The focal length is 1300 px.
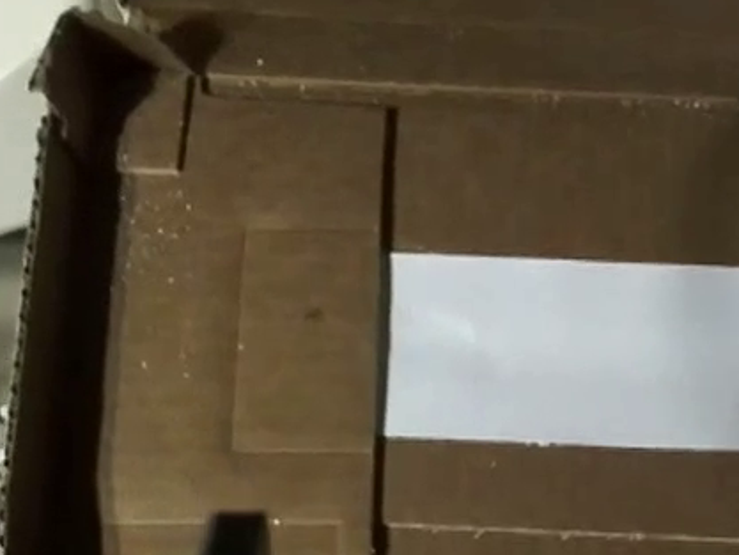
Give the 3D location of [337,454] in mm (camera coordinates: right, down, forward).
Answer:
(-8, 42, 305)

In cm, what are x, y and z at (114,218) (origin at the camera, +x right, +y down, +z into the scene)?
(-6.4, -1.4, 33.1)

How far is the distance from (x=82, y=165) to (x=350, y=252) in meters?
0.070

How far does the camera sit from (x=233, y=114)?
344 mm

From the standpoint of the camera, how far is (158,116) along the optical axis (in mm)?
343

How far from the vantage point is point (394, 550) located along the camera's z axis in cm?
29.9

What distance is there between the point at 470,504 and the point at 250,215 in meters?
0.092

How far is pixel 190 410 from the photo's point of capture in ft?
1.018

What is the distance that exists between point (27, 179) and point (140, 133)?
289 mm

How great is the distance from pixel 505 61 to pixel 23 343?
0.490 feet

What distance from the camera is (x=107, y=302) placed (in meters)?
0.322

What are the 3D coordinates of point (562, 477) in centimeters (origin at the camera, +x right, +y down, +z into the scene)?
(4.6, 4.8, 30.6)

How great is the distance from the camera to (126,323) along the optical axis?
1.049ft

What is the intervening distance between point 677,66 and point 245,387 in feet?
0.486

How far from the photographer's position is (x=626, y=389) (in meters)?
0.314

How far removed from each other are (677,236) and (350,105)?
9.1 centimetres

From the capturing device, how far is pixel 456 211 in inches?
13.17

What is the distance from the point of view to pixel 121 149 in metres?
0.338
